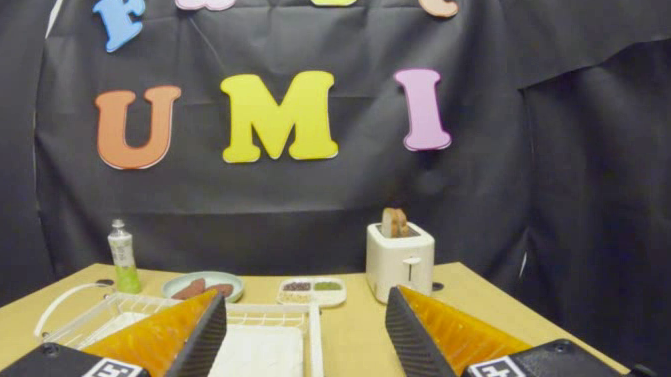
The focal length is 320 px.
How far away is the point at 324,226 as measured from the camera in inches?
37.87

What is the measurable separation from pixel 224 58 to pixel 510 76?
1.023m

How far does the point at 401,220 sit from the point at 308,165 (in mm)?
359

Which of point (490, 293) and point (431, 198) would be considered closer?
point (490, 293)

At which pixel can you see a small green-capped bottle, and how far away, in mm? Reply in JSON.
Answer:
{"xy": [123, 256], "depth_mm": 633}

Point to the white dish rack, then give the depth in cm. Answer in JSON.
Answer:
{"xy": [269, 361], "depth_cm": 41.8}

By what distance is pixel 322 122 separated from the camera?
95.4 centimetres

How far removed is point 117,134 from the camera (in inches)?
33.86

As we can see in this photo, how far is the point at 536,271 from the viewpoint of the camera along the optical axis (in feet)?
3.161

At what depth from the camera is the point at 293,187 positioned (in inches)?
37.33

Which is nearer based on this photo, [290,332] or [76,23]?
[290,332]

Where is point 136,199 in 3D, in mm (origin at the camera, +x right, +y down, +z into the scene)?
(-624, 50, 879)

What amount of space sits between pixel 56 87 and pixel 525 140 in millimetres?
1750

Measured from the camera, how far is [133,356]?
0.073m

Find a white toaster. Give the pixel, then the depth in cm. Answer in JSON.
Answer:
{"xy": [401, 259], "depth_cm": 64.6}

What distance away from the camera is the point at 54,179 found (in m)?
0.807

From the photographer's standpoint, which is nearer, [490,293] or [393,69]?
[490,293]

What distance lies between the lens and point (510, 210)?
103.4cm

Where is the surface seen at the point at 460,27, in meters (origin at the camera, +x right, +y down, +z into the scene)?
(0.474, -0.660, 0.973)

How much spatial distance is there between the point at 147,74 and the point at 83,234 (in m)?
0.676
